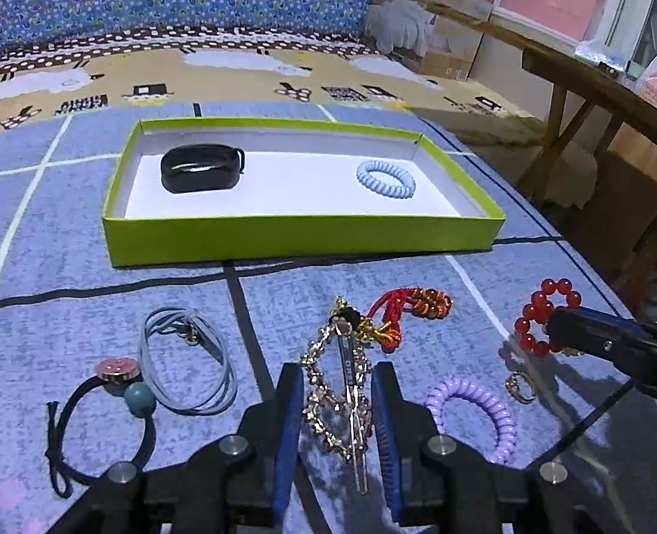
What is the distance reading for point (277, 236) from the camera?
0.211 m

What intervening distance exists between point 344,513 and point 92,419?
0.368 feet

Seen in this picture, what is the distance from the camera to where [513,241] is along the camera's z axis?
1.003 ft

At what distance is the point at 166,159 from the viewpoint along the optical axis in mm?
257

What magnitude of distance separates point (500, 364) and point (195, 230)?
0.190 metres

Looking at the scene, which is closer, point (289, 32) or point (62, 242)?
point (62, 242)

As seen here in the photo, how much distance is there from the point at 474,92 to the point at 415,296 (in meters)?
1.225

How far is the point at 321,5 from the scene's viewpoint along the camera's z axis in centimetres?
123.6

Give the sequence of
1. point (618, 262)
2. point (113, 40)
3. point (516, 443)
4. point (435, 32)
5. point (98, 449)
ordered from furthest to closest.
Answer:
point (435, 32)
point (618, 262)
point (113, 40)
point (516, 443)
point (98, 449)

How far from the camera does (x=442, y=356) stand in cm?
19.5

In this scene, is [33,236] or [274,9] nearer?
[33,236]

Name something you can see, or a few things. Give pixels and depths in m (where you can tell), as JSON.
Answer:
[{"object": "gold chain", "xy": [323, 394]}, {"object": "cardboard box", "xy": [441, 7], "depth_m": 0.544}]

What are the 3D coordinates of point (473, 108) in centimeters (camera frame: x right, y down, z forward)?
(42.3, -46.8, 96.5)

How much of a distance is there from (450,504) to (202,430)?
11.4 cm

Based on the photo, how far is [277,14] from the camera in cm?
119.8

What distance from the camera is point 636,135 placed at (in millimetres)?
884

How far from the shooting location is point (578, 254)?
1.066 ft

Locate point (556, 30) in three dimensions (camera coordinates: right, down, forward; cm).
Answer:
(84.0, -88.8, 98.0)
